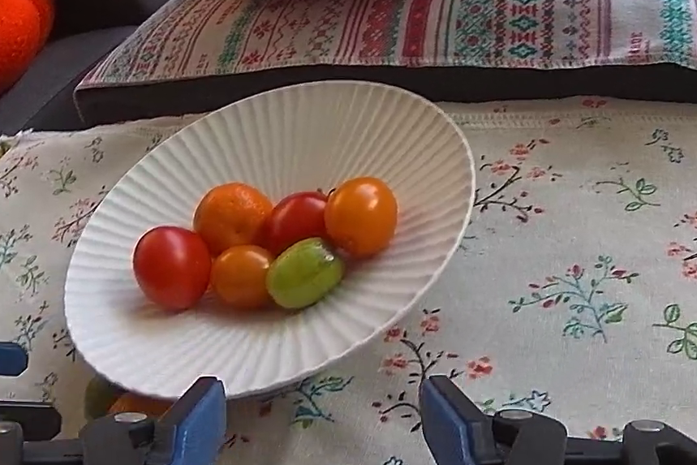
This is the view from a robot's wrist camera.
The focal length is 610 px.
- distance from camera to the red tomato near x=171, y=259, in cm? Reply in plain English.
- From the lens, the red tomato near x=171, y=259 is about 27.9cm away.
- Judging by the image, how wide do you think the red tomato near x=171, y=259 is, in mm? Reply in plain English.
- The span of the red tomato near x=171, y=259 from edge to edge is 38mm.
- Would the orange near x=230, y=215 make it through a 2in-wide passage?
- yep
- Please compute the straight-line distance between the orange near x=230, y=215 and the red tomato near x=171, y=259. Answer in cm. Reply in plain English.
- As the crow flies, the orange near x=230, y=215 to the red tomato near x=171, y=259 is 3.8cm.
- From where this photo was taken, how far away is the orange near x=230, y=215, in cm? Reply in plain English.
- Measured from the camera, the orange near x=230, y=215 is 29.8cm away.
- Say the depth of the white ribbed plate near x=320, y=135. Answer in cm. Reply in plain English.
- From the viewpoint of this photo, the white ribbed plate near x=320, y=135 is 34.6cm away.
